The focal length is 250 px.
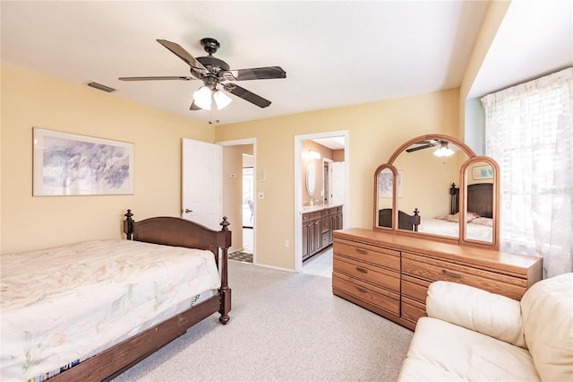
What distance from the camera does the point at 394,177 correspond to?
114 inches

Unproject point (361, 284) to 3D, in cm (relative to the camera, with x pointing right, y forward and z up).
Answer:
(79, 267, -99)

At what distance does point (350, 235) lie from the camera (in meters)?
2.80

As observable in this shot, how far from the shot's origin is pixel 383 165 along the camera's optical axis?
2979 mm

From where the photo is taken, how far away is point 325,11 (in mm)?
1644

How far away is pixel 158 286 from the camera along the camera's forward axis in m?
1.83

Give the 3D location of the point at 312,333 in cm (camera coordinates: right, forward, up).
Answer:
(22, 220, -124)

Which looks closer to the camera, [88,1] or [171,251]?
[88,1]

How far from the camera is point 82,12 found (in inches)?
65.4

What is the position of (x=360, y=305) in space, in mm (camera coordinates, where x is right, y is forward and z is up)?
(787, 2682, -1217)

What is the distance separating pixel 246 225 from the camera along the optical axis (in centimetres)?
894

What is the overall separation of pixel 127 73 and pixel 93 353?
7.89ft

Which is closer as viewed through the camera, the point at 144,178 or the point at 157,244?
the point at 157,244

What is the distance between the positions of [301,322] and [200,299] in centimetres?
96

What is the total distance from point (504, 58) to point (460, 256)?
1.44m

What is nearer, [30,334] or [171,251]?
[30,334]

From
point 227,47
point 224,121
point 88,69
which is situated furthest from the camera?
point 224,121

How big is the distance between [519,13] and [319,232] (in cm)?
390

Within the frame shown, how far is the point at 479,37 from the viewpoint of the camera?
182 cm

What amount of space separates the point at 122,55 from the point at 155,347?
7.77 feet

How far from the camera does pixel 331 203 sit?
21.2ft

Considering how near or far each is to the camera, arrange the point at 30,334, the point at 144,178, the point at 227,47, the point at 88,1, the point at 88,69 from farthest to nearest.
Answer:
the point at 144,178 → the point at 88,69 → the point at 227,47 → the point at 88,1 → the point at 30,334

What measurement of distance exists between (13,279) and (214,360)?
143 centimetres
